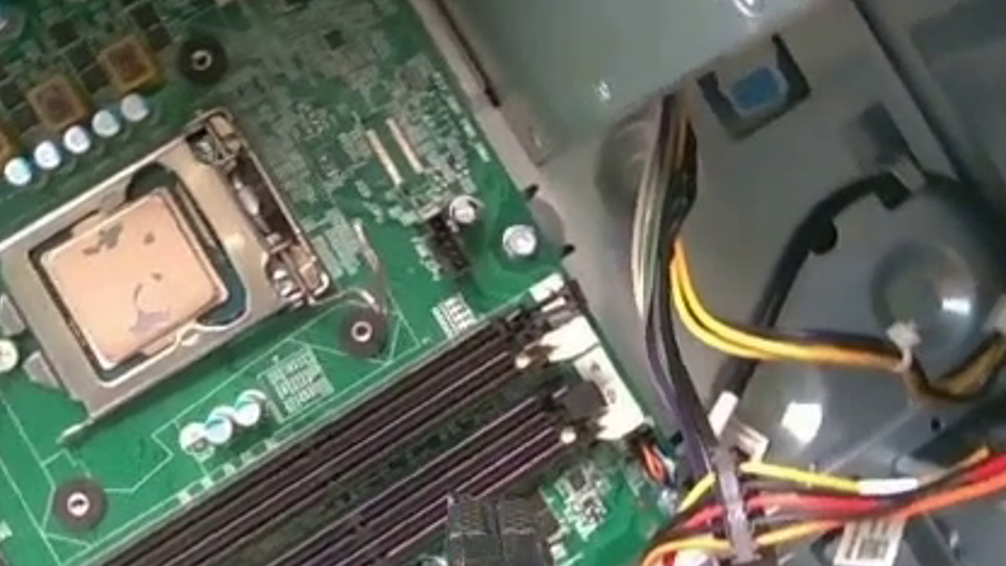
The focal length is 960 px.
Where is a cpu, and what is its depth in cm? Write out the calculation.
Location: (143, 276)
Edge pixels: (69, 316), (197, 239)
Size in pixels = √((197 − 69)² + (316 − 239)²) = 149 px
True size ≈ 3.3 cm
Distance from the camera = focal length × true size ÷ size in pixels = 960 × 3.3 ÷ 149 = 21.3 cm
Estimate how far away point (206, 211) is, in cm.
22.0
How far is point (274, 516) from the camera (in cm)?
21.5
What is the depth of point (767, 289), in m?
0.25
